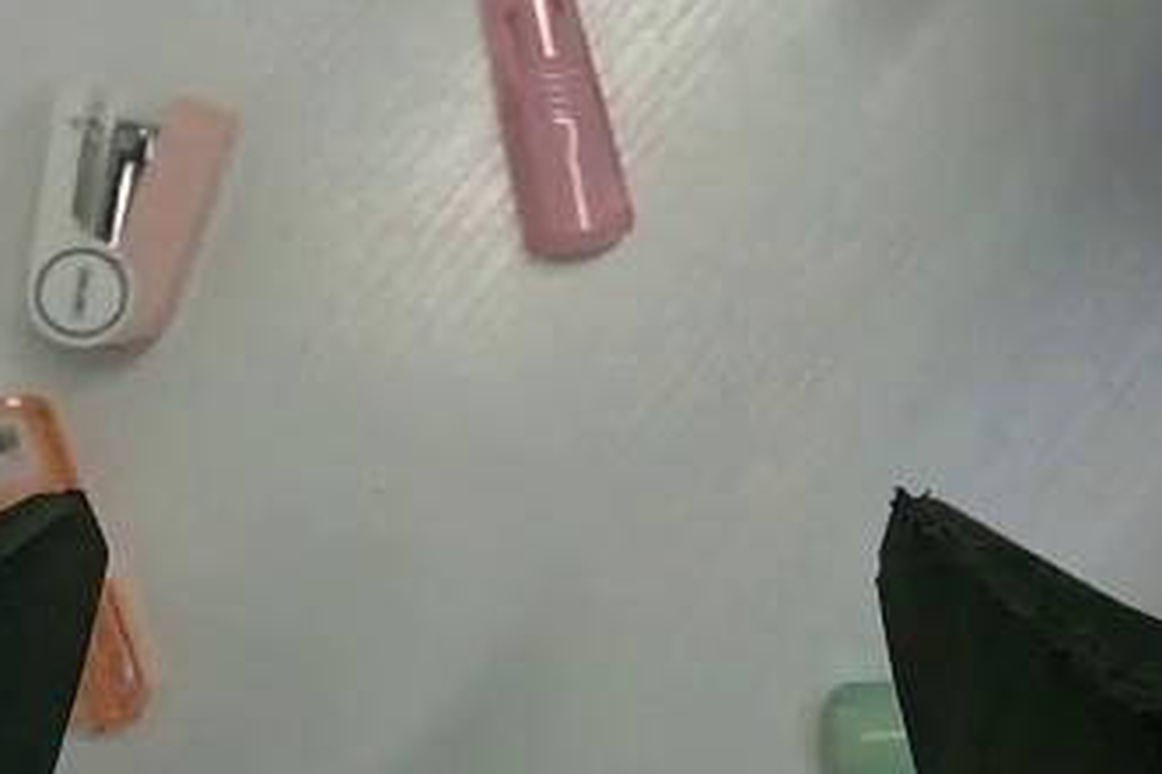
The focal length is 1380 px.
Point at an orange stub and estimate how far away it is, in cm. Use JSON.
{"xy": [12, 450], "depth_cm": 32.6}
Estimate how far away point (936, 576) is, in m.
0.128
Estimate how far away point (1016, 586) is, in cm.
11.2
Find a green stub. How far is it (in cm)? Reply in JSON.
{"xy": [862, 733], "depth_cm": 35.3}
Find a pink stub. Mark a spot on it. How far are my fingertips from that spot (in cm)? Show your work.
Where the fingertips would meet: pixel (475, 526), depth ≈ 14.9 cm
Pink stub: pixel (558, 138), depth ≈ 34.9 cm
Ahead = object depth − fingertip depth = 34.9 − 14.9 = 20.0 cm
Right of the fingertips ≈ 1.2 cm
Down from the fingertips ≈ -7.4 cm
Distance = √(ahead² + right² + down²) = √(20.0² + 1.2² + (-7.4)²) = 21.4 cm
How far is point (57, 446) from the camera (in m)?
0.333
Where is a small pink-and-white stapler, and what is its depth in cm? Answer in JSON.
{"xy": [120, 208], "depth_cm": 32.5}
